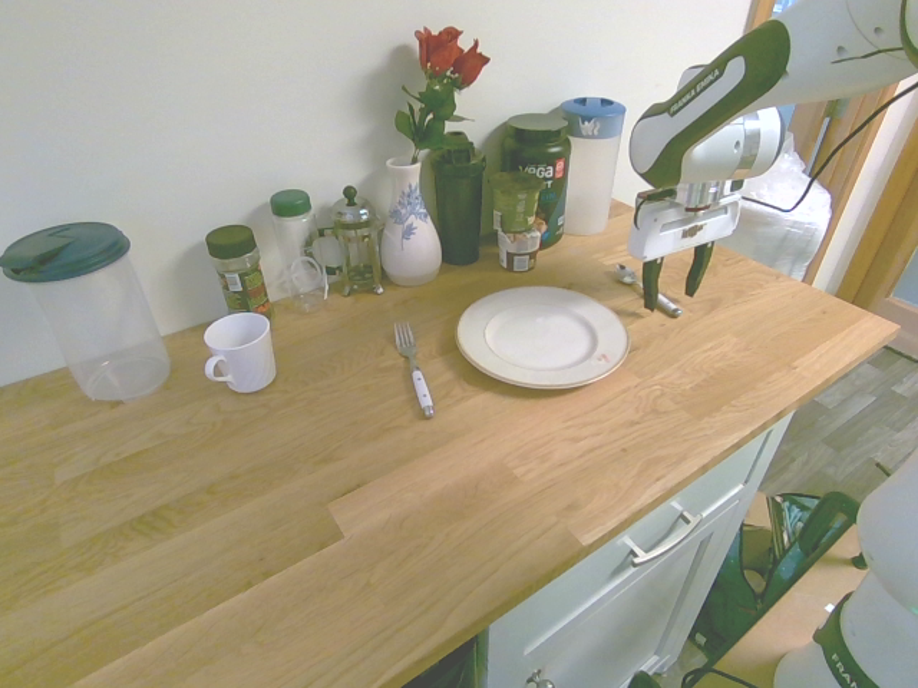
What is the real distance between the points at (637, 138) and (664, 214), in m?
0.151
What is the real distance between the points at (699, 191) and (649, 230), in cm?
8.3
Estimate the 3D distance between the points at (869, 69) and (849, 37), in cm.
3.3
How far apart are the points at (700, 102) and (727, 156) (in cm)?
11.2
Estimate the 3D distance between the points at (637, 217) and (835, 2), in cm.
35.9
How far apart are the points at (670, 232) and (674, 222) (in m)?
0.015
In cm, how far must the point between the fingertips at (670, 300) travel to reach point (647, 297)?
5.3
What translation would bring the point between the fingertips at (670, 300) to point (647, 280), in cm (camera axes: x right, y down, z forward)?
-5.3, -2.8, -4.5
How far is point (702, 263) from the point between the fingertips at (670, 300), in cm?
7.5
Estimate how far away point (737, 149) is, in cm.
66.1
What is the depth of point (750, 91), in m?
0.521
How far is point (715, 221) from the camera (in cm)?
85.5
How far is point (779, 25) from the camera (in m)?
0.494
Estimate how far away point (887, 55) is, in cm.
44.3
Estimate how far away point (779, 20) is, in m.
0.496
